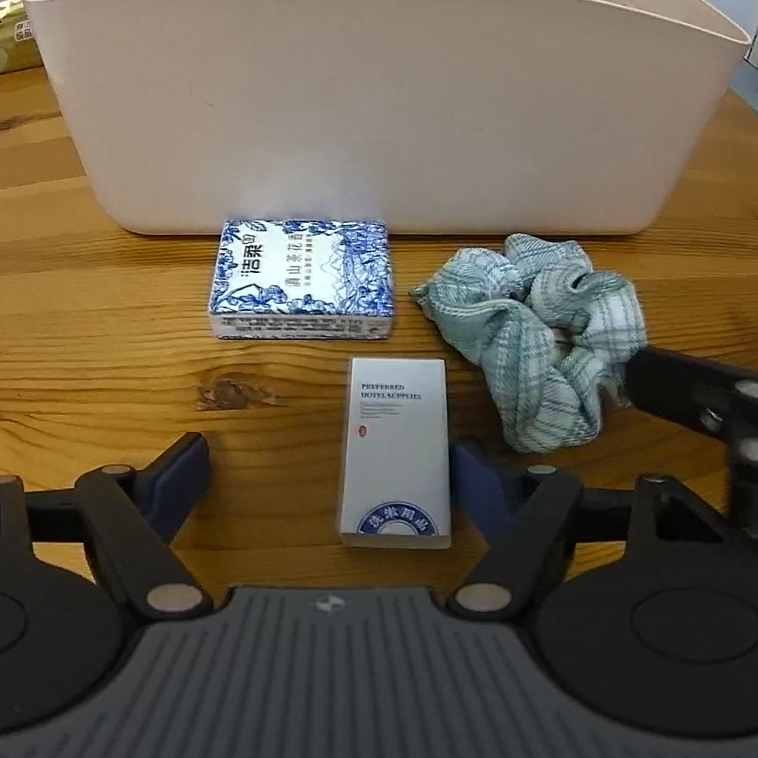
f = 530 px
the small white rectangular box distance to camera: 150 millimeters.
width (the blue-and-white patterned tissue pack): 63 millimeters.
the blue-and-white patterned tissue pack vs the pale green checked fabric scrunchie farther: The blue-and-white patterned tissue pack.
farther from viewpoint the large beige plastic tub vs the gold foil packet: The gold foil packet.
